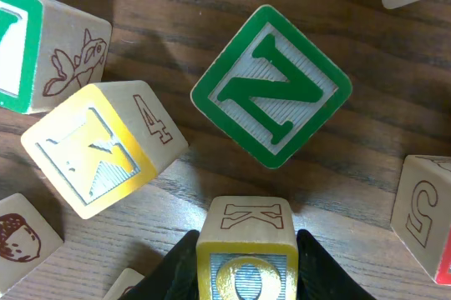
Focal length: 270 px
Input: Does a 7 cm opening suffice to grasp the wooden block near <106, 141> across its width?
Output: Yep.
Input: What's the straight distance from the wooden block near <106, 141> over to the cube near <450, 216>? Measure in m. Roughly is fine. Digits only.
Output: 0.09
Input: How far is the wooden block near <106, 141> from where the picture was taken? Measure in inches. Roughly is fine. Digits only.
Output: 3
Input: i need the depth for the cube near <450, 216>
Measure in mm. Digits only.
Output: 72
